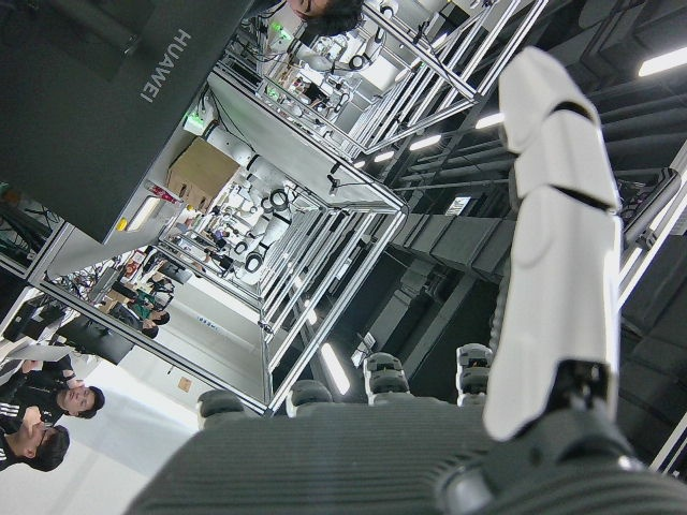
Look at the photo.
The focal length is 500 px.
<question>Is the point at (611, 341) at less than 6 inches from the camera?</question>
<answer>yes</answer>
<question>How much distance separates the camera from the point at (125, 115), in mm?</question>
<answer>Maybe 691 millimetres.</answer>
